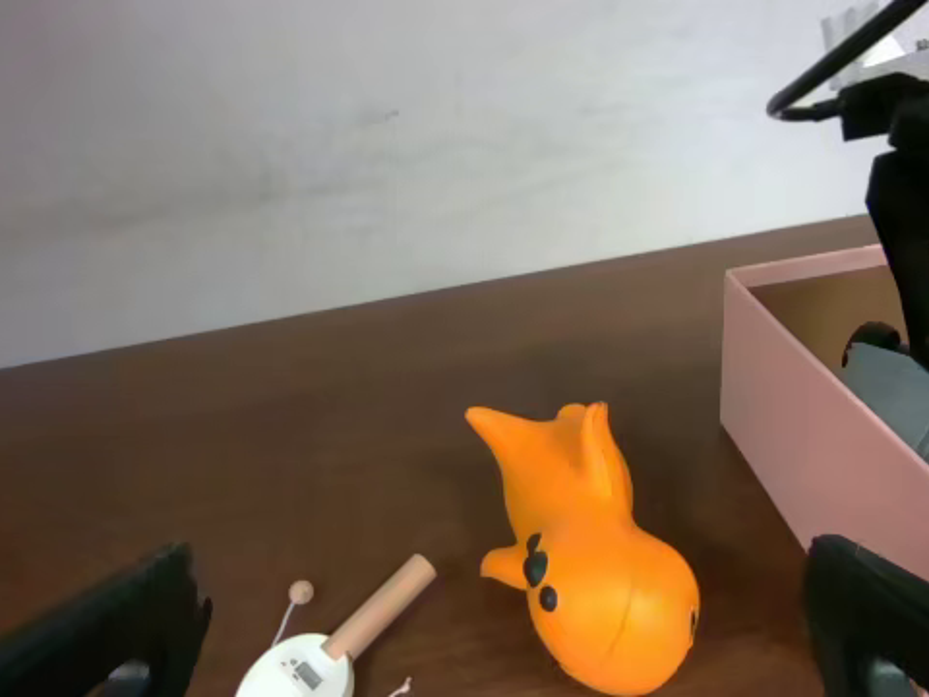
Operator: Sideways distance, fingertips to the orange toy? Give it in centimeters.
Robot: 3.4 cm right
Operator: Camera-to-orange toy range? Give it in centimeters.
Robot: 22.3 cm
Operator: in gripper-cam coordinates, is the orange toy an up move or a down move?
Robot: down
